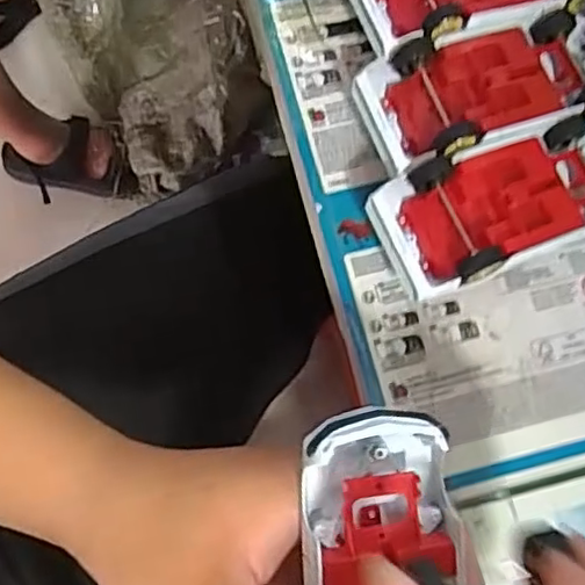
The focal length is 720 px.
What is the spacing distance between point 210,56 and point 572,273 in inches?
29.92

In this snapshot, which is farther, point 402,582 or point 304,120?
point 304,120

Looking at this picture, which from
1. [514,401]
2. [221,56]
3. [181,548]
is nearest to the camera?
[181,548]

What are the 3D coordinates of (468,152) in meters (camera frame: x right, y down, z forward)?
(0.078, -0.062, 0.321)

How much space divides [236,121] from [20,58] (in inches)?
15.34

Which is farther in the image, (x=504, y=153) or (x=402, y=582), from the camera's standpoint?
(x=504, y=153)

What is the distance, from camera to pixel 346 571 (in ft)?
0.768

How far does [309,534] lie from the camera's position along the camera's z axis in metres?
0.240

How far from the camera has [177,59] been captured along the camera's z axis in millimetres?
1016

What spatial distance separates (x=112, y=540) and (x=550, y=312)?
218 millimetres

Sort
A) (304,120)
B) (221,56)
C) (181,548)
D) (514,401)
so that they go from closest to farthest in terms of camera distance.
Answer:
(181,548) → (514,401) → (304,120) → (221,56)

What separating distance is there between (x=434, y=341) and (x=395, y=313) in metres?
0.022

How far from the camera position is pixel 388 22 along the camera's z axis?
1.131 feet

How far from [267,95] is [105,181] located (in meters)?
0.276

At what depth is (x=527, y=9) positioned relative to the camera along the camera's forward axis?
34.6 cm

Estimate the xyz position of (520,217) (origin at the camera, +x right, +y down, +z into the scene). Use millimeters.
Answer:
(100, -33, 317)

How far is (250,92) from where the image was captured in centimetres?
100.9

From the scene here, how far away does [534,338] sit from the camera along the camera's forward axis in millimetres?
333

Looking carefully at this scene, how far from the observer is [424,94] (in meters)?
0.344

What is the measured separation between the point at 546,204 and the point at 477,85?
64mm

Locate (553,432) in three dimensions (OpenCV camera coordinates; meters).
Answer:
(0.117, 0.063, 0.322)

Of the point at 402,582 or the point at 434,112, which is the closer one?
the point at 402,582

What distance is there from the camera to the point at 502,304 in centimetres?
33.7
